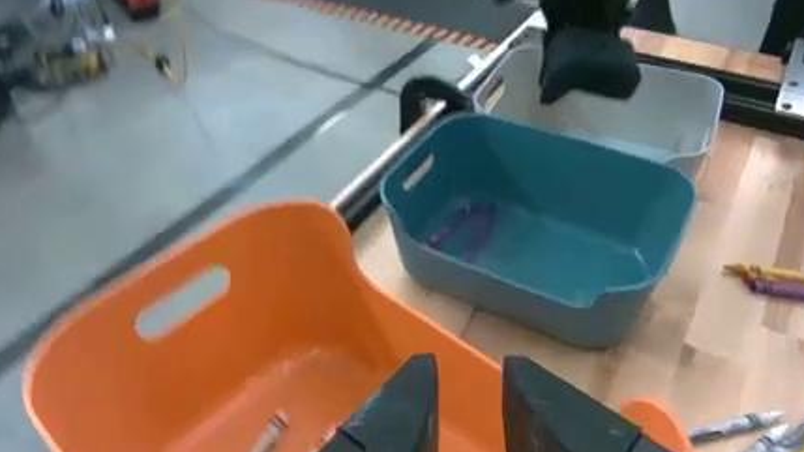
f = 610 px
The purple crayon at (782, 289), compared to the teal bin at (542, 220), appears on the right side in the image.
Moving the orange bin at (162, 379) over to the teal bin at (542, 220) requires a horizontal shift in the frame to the right.
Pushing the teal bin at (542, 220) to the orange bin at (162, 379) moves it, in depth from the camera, closer
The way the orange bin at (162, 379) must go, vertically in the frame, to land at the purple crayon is up.
